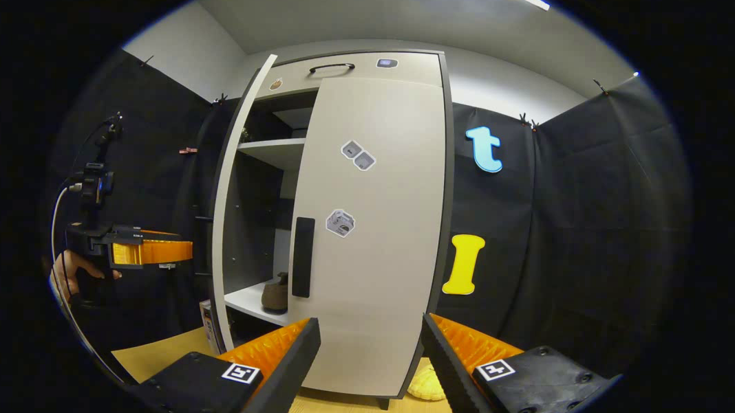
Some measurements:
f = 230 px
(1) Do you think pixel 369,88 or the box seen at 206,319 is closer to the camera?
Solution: pixel 369,88
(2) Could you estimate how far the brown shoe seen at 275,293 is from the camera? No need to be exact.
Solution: ~441 mm
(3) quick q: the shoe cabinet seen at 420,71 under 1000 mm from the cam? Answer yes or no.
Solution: yes
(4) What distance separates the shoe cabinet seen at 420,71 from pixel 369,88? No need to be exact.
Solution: ~159 mm
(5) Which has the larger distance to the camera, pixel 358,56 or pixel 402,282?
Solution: pixel 358,56
